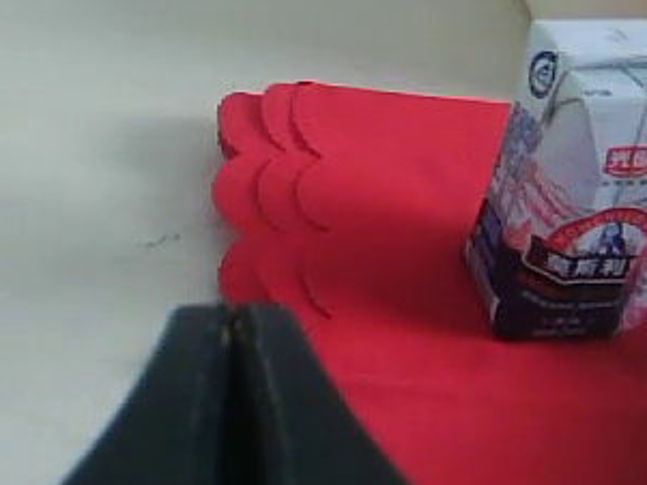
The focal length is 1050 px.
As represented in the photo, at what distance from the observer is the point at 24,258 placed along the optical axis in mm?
367

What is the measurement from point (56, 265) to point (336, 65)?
0.587 feet

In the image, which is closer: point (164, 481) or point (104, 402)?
point (164, 481)

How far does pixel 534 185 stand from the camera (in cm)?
32.8

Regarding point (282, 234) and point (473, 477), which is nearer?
point (473, 477)

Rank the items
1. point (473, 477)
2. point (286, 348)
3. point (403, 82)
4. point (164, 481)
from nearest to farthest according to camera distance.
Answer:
point (164, 481), point (286, 348), point (473, 477), point (403, 82)

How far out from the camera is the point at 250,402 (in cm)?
9.7

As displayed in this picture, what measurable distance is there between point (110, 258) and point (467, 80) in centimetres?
20.1

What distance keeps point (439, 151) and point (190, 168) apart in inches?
3.84

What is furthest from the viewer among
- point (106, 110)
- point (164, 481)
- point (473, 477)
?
point (106, 110)

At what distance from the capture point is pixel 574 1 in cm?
49.3

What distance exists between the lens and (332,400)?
0.318ft

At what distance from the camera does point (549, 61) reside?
0.315 meters

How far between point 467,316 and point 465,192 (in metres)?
0.054

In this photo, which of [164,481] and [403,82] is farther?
[403,82]

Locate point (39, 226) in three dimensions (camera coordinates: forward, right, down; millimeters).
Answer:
(380, -103, -5)

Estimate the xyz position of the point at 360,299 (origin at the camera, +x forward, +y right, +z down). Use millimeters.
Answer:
(360, 12, 19)

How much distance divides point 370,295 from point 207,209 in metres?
0.077

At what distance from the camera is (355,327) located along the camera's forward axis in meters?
0.353

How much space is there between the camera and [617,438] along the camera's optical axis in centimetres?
34.4

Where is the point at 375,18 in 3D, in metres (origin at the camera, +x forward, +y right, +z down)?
(0.522, 0.026, -0.111)

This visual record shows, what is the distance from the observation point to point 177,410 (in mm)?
92

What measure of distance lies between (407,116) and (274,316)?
0.305 metres
